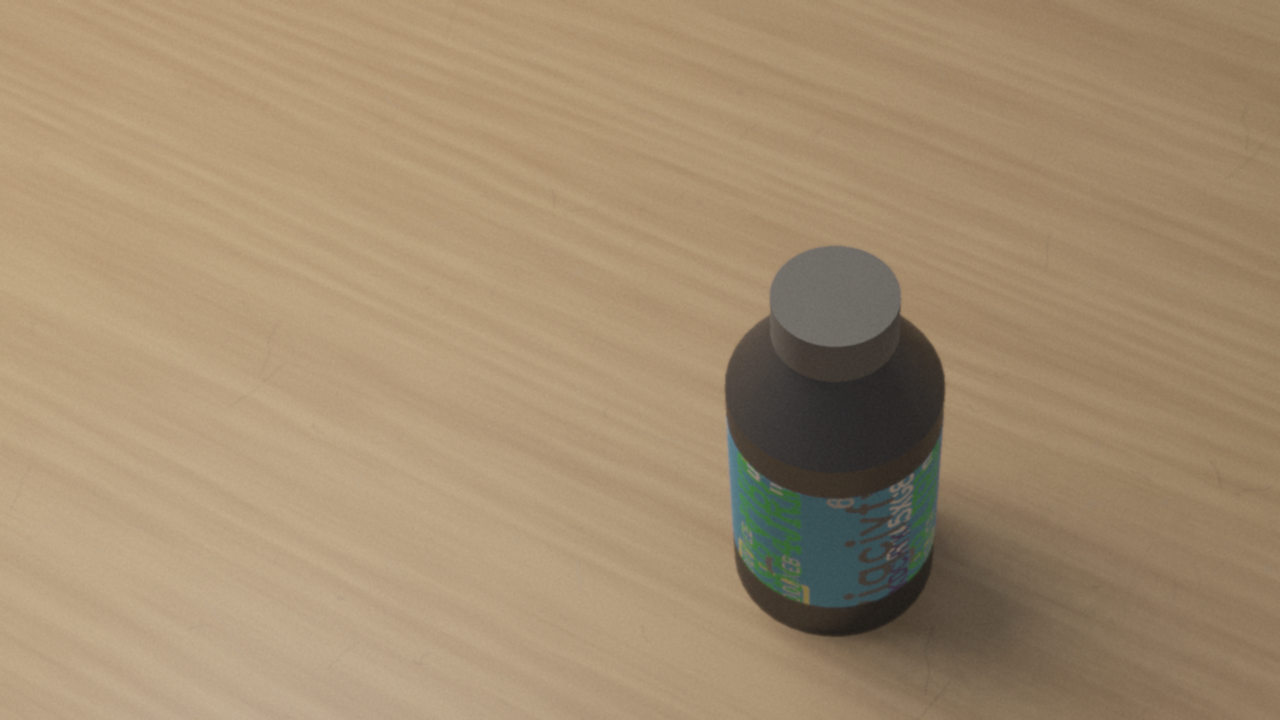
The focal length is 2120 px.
Estimate the camera's range to the bottle at (x=834, y=447). (in cm) A rough figure will do.
Answer: 49
Say the depth of the spot at (x=833, y=616). (in cm) A rough figure will do.
Answer: 54
From the camera, how far is the spot at (x=825, y=290), in cm? A rough figure will do.
Answer: 49
The spot at (x=913, y=516) and the spot at (x=209, y=190): which is further from the camera?
Answer: spot at (x=209, y=190)
From where this photo was taken, how far away is the spot at (x=802, y=470), in cm? A rough figure will do.
Answer: 50
Depth to the spot at (x=840, y=418), please. (in cm) A rough figure will do.
Answer: 49
Please tell me the depth of the spot at (x=1081, y=660) as seen from the camera. (in cm) A rough figure will do.
Answer: 54
What's the spatial distance between the spot at (x=825, y=290) and the bottle at (x=834, y=447), in cm? A rough figure will do.
Answer: 4
